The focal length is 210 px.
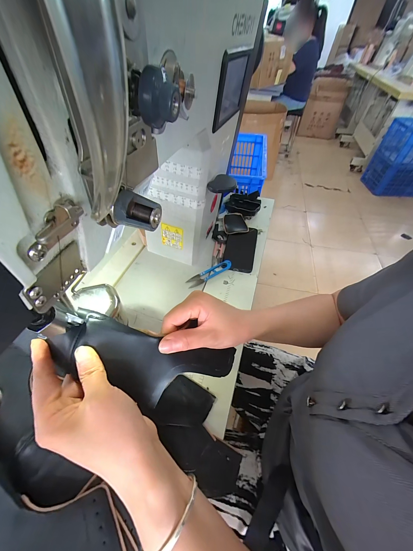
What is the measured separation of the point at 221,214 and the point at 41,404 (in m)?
0.589

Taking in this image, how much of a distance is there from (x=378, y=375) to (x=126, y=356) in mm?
249

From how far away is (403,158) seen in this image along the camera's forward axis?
71.90 inches

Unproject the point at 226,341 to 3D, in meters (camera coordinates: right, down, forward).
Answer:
(0.023, 0.075, 0.237)

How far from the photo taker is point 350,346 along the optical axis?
0.752 feet

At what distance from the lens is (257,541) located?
0.339 metres

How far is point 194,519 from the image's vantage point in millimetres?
173

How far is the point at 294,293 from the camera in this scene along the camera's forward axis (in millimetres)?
1387

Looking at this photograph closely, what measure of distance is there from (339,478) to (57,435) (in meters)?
0.233

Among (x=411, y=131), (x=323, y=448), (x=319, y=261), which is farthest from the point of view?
(x=411, y=131)

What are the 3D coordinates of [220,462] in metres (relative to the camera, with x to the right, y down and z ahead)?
(0.019, 0.253, 0.281)

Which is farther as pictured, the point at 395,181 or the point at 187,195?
the point at 395,181

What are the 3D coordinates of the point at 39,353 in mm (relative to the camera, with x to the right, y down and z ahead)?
(-159, 74, 198)

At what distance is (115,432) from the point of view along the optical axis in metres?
0.160

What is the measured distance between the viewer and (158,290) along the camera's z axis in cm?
45.4

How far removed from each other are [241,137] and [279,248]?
906 millimetres

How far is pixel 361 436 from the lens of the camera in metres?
0.175

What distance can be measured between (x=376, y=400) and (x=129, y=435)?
0.717ft

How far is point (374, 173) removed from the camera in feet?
6.781

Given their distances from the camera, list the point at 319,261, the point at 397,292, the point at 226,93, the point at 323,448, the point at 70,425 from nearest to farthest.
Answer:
the point at 70,425 < the point at 323,448 < the point at 397,292 < the point at 226,93 < the point at 319,261

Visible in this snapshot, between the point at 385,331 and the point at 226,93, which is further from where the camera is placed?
the point at 226,93

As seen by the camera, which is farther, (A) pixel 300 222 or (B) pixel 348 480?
(A) pixel 300 222

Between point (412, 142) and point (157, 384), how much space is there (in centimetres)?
262.4
